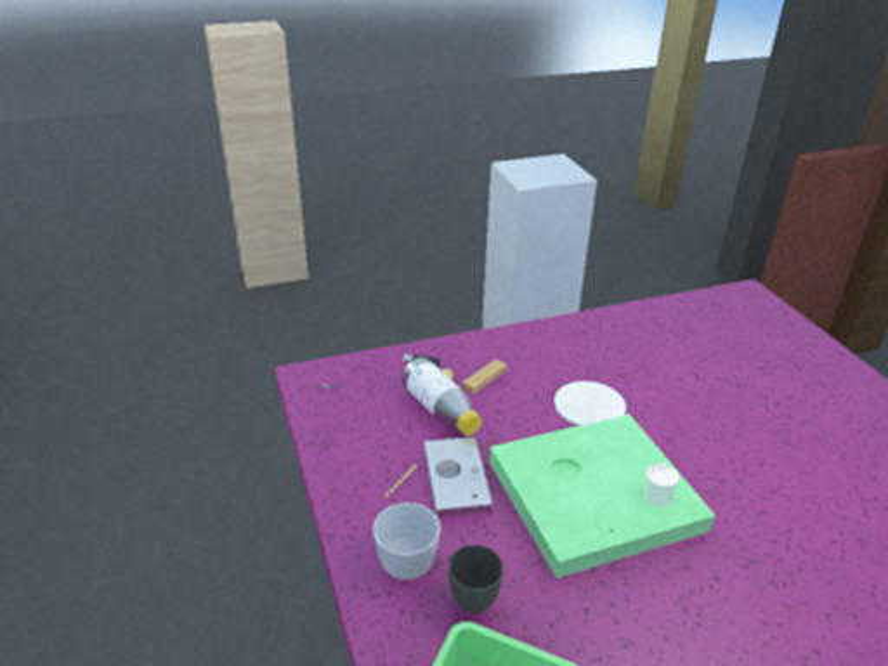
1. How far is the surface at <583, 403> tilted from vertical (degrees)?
90 deg
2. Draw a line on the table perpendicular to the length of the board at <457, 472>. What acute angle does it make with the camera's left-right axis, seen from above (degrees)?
9 deg
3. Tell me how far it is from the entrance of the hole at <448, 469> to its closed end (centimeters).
1.4 cm
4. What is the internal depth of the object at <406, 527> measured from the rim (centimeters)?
4.5 cm
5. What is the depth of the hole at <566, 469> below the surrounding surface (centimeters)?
0.7 cm
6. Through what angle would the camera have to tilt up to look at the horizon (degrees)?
35 deg
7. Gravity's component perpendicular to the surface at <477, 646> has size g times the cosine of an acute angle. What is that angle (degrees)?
90 deg
